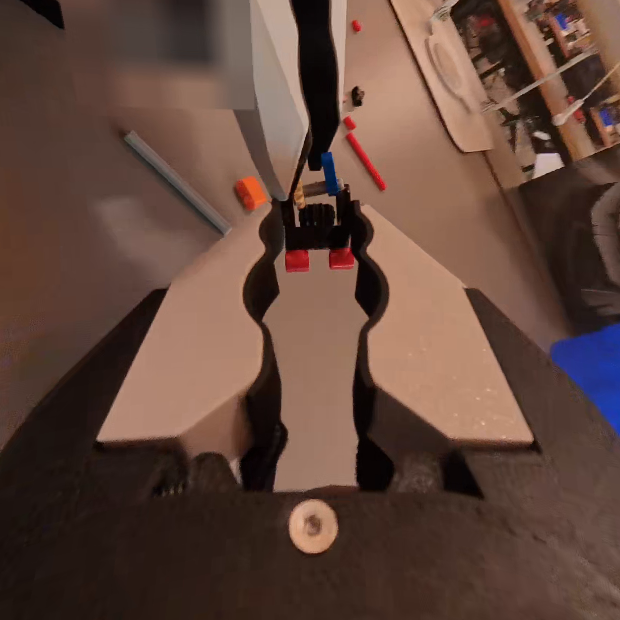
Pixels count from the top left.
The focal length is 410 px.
Let me know the depth of pixel (382, 289). (Unit: cm) Number only.
9.5
Work out how far pixel (602, 38) is from pixel (382, 289). (Unit: cm) Number only.
43.6
Which would the camera see as farther away: pixel (354, 441) or pixel (602, 38)?
pixel (602, 38)
What's the spatial distance between pixel (354, 441) and pixel (387, 226) (cm)? Number only.
12.6
